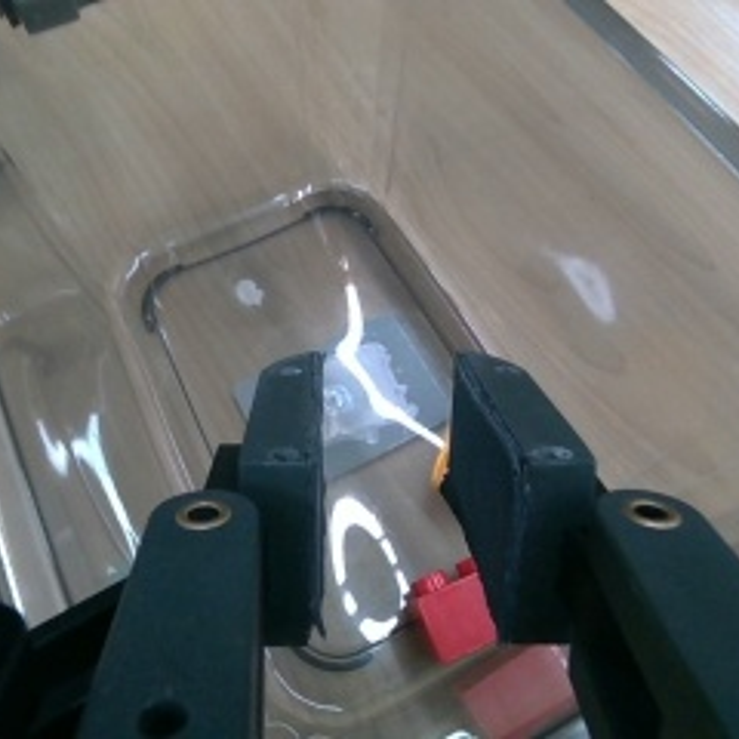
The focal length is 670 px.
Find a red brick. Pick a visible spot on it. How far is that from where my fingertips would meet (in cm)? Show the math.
Where the fingertips would meet: at (386, 408), depth ≈ 11.2 cm
Red brick: at (454, 608), depth ≈ 18.8 cm
Forward = object depth − fingertip depth = 18.8 − 11.2 = 7.6 cm
Right of the fingertips ≈ 2.5 cm
Down from the fingertips ≈ 6.1 cm
Straight-line distance = √(forward² + right² + down²) = √(7.6² + 2.5² + 6.1²) = 10.1 cm
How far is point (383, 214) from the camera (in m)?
0.29
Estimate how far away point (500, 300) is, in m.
0.27
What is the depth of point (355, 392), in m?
0.25
